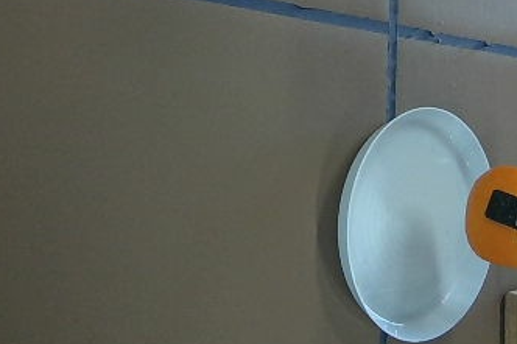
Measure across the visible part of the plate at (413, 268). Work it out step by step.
Physical size ≈ 18.2 cm
Opposite edges: (413, 111), (413, 341)
Size in pixels = 341 − 111 = 230 px
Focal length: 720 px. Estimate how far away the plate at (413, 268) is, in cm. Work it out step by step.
Depth = focal length × physical size ÷ size in pixels = 720 × 18.2 ÷ 230 = 57.0 cm
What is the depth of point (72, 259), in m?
0.404
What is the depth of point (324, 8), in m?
0.542
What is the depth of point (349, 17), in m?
0.559
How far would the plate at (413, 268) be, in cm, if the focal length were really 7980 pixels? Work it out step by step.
Depth = focal length × physical size ÷ size in pixels = 7980 × 18.2 ÷ 230 = 631.5 cm
